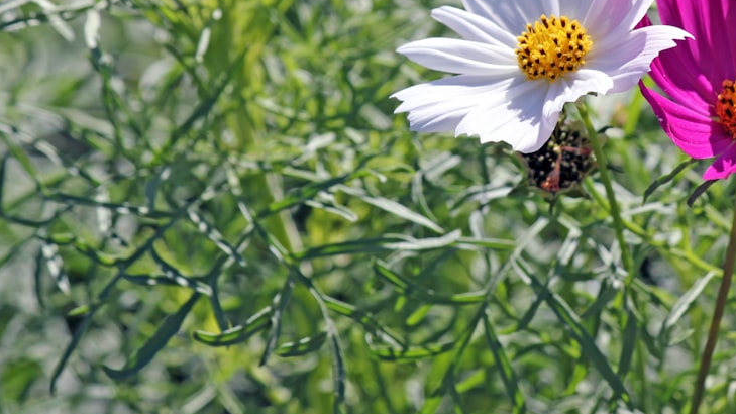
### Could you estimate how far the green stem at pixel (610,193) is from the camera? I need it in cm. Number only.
35.0

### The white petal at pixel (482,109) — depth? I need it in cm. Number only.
34.3

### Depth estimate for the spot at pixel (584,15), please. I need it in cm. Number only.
36.4

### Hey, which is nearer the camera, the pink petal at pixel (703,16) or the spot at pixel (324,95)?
pink petal at pixel (703,16)

